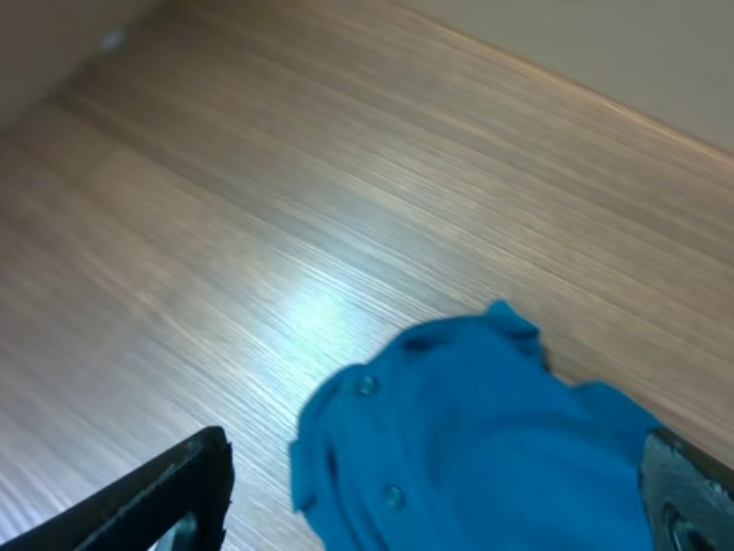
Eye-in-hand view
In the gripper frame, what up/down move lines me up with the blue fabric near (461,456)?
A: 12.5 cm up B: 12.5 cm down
B
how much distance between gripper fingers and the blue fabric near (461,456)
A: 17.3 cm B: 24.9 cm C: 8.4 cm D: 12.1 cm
A
